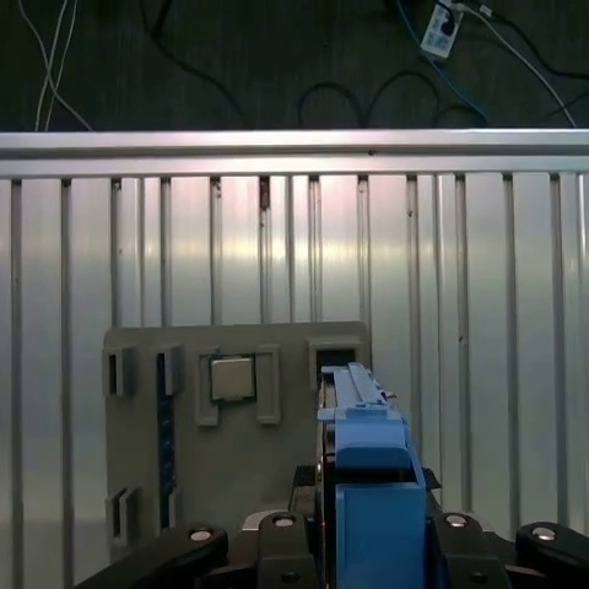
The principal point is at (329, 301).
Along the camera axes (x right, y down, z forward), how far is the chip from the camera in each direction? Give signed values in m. (-0.075, 0.060, 0.372)
